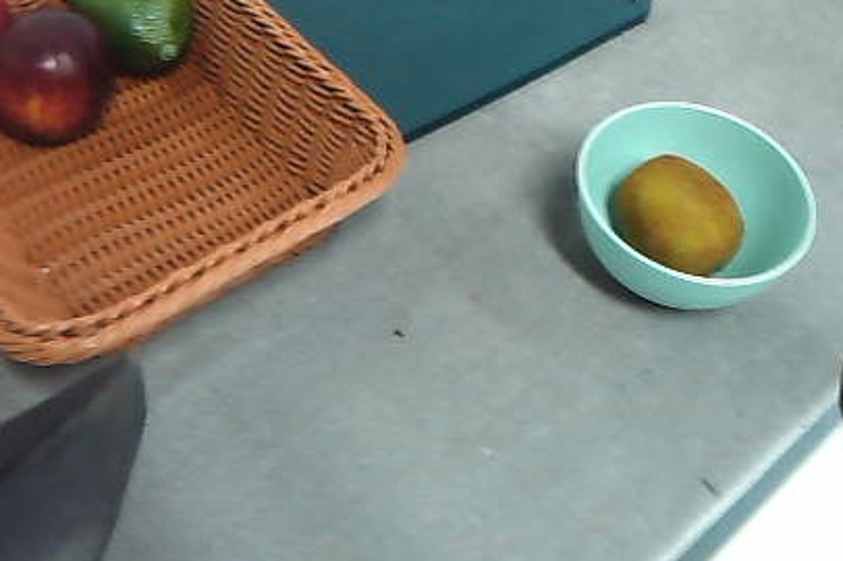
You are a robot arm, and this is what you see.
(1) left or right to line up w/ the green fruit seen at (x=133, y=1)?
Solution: Easy: left.
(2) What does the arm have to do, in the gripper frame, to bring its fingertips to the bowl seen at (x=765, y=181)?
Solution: Shift 5.7 in right, 4.8 in down and 14.5 in forward.
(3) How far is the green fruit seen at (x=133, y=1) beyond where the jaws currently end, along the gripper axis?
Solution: The green fruit seen at (x=133, y=1): 15.4 in.
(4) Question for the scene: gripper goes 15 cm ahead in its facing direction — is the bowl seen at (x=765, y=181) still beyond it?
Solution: Yes.
